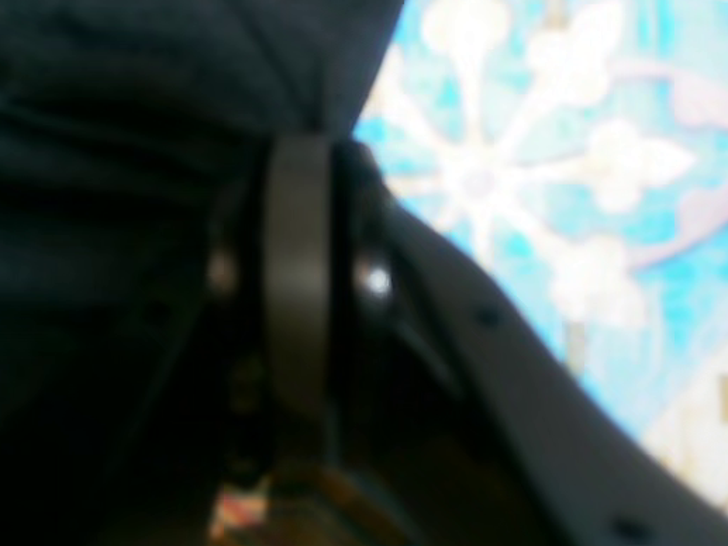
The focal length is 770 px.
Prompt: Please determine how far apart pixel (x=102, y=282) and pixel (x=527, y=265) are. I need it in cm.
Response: Roughly 6.3cm.

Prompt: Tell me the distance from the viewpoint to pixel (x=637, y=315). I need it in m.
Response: Close to 0.119m.

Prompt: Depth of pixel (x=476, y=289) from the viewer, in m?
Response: 0.087m or so.

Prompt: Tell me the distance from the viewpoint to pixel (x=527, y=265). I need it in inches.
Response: Depth: 4.7in.

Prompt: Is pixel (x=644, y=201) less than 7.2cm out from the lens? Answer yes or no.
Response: No.

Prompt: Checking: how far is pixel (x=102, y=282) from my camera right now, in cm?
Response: Approximately 11.2cm.

